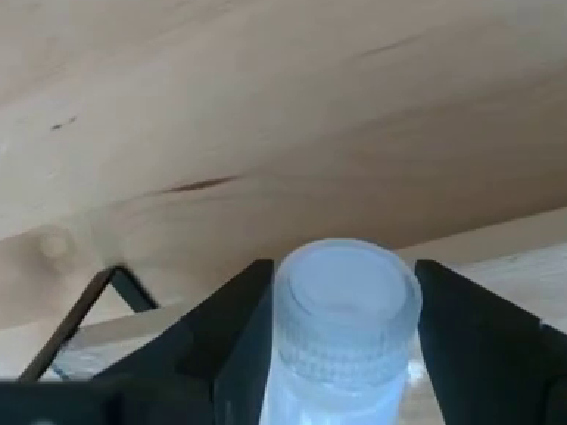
Okay, the cap near column 332, row 381 versus pixel column 248, row 324: which one's closer to the camera? Pixel column 248, row 324 is closer.
is the camera less than 14 centimetres away from pixel column 50, row 286 No
how far is the cap near column 332, row 381 from pixel column 50, row 286 in real life Somewhere around 16.8 centimetres.
I'm wondering how far pixel column 248, row 324 is from pixel column 5, row 225. It comes to 17.4 centimetres.
Is pixel column 408, row 91 less than 20 centimetres away from where the picture was taken? Yes
Is pixel column 5, row 225 at a shallower depth than pixel column 535, row 81? No
